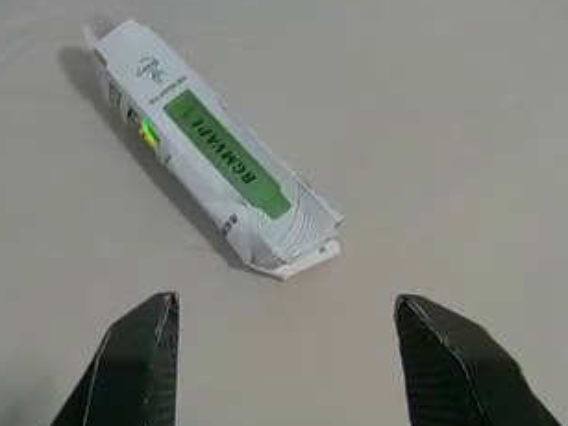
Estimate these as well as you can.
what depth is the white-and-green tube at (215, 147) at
33.9 cm
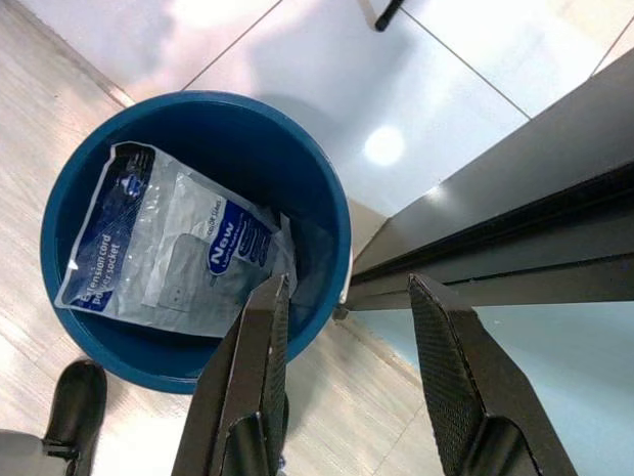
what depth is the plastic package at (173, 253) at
46.2 cm
